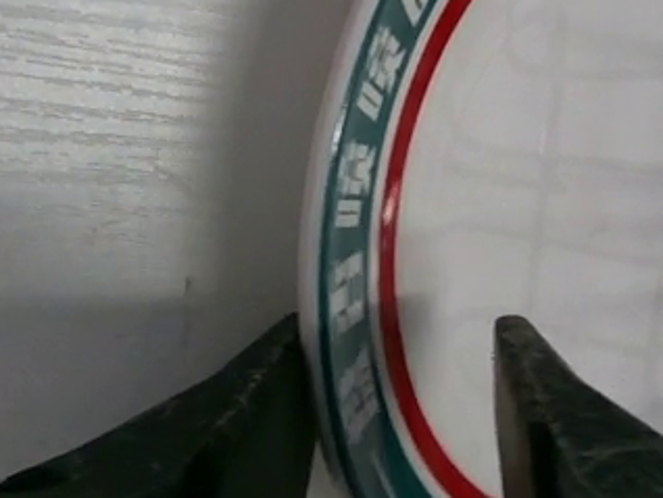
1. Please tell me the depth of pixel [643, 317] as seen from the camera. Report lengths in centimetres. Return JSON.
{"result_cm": 19.6}
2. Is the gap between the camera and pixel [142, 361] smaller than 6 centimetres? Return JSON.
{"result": false}
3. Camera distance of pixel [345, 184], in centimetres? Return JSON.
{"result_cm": 13.2}
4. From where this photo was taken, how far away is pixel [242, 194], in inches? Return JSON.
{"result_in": 5.6}
